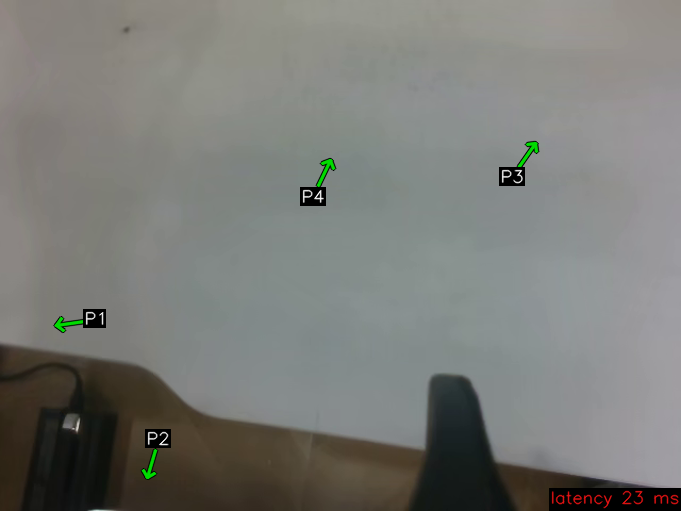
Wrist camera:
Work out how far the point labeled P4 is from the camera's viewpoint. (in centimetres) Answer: Roughly 44.8 centimeters
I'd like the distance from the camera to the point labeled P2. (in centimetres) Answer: Roughly 73.2 centimeters
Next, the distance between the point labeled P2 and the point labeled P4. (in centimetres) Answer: Roughly 47.1 centimeters
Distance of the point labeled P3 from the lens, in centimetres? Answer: Roughly 44.1 centimeters
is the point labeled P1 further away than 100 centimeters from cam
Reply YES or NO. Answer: NO
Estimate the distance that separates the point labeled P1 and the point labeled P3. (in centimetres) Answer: Roughly 34.1 centimeters
